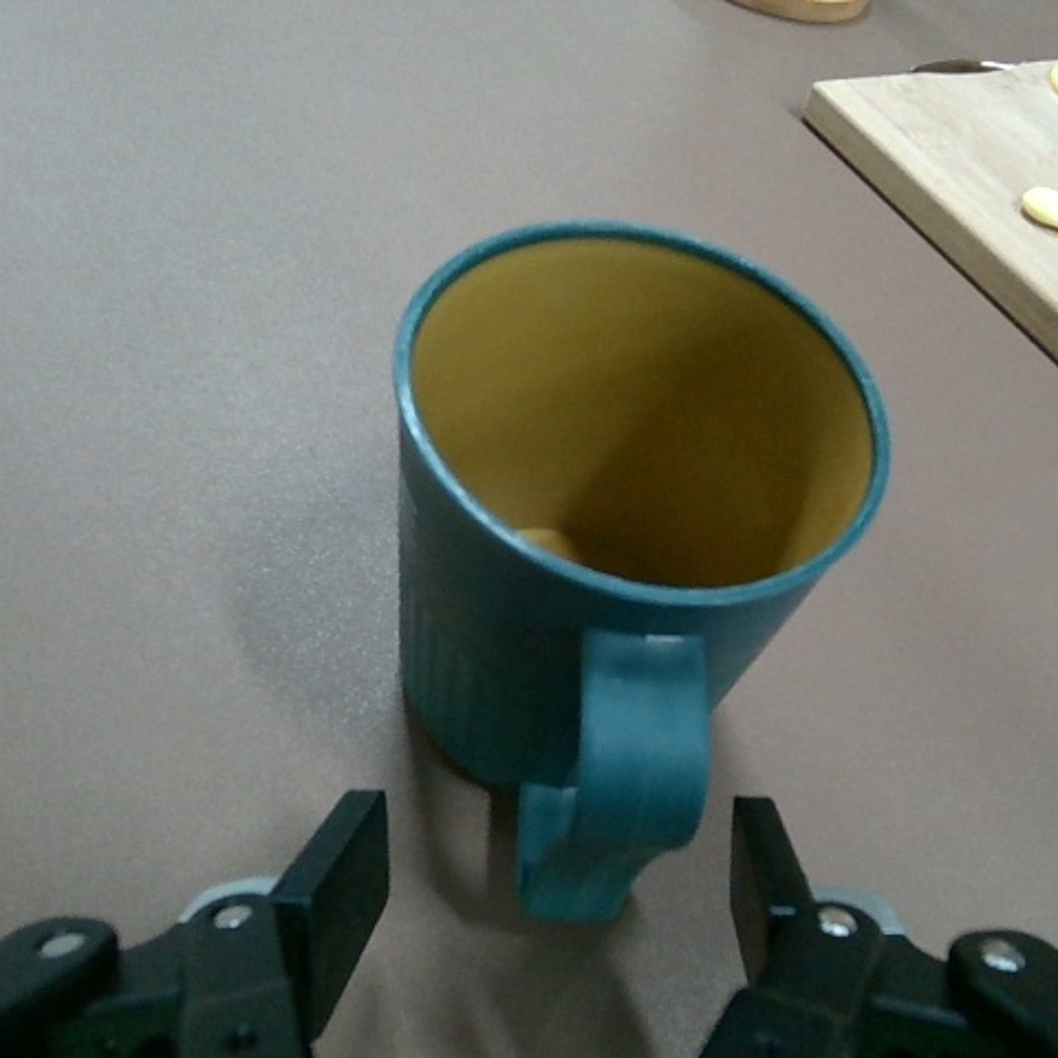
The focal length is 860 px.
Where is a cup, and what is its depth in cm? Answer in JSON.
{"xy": [646, 441], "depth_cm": 20.0}
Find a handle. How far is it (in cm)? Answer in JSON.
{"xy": [1050, 208], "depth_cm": 36.2}
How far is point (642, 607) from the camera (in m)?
0.114
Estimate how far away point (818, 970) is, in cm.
10.1
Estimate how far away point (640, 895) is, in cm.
18.6
